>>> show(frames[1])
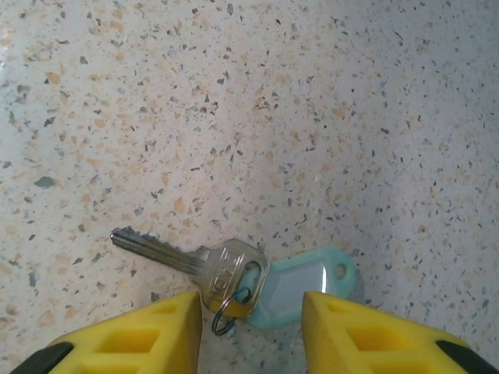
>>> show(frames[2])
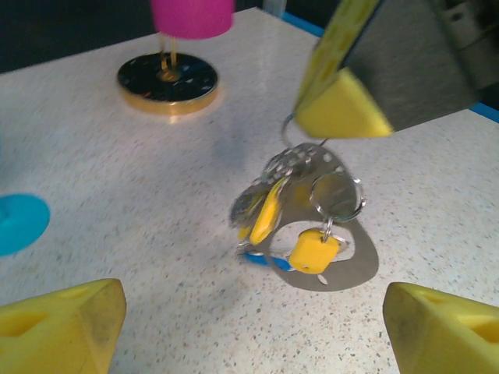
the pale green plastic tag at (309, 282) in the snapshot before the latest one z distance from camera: 12.2 centimeters
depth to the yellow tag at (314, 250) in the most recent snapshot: 17.6 centimeters
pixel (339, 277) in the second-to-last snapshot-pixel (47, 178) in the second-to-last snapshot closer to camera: pixel (47, 178) in the second-to-last snapshot
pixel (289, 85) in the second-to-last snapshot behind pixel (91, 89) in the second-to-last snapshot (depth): 2.6 centimeters
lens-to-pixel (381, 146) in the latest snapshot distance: 44.6 centimeters
